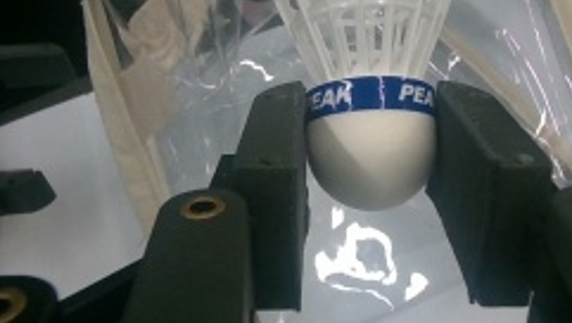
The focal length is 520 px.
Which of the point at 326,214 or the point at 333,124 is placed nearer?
the point at 333,124

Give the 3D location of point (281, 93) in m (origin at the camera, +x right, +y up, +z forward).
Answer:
(-0.001, 0.014, 0.107)

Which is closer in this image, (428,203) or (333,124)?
(333,124)

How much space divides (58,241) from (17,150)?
0.310 ft

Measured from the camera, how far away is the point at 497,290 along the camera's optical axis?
0.265 ft

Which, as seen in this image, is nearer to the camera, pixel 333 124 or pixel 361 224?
pixel 333 124

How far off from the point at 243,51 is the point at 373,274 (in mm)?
208

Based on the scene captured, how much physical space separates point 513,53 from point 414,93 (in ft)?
1.040

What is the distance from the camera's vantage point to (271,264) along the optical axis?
8.1 centimetres

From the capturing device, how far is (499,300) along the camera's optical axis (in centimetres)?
8.1

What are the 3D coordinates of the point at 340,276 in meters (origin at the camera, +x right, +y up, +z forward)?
(0.032, -0.066, 0.298)

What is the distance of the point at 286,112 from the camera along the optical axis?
0.097m

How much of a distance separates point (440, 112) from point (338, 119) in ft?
0.067

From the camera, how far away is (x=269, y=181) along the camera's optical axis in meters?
0.077

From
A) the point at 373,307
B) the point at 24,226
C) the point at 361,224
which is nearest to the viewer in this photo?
the point at 373,307

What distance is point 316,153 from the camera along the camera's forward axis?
10.1 centimetres

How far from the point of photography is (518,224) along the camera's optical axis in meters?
0.076

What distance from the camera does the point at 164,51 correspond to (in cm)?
18.2

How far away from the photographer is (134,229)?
1.115ft

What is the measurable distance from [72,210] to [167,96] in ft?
0.688

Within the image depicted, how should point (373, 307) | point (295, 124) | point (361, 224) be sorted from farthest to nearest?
1. point (361, 224)
2. point (373, 307)
3. point (295, 124)

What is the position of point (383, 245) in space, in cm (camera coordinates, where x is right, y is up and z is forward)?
(5.8, -5.0, 30.4)

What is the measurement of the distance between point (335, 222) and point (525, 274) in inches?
9.53
